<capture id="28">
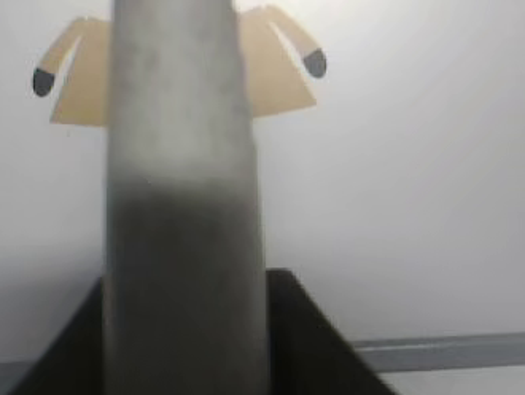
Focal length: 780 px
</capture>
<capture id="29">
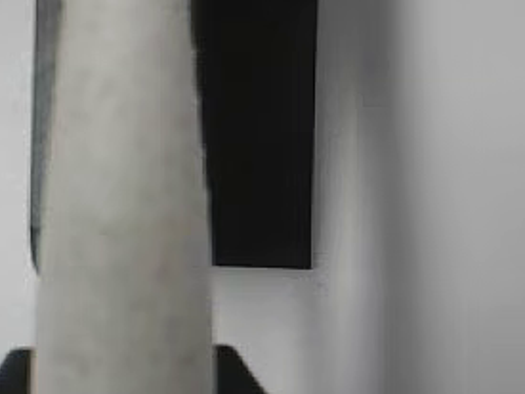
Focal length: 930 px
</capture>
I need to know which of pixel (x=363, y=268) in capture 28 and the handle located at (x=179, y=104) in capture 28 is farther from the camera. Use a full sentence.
As for pixel (x=363, y=268) in capture 28 and the handle located at (x=179, y=104) in capture 28, the farther away is pixel (x=363, y=268) in capture 28.
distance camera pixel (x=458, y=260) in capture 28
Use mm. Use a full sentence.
The scene depth at pixel (x=458, y=260) in capture 28 is 182mm.
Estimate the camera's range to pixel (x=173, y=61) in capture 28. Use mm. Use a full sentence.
The image puts pixel (x=173, y=61) in capture 28 at a depth of 89mm.
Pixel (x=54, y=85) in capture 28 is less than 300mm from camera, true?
yes
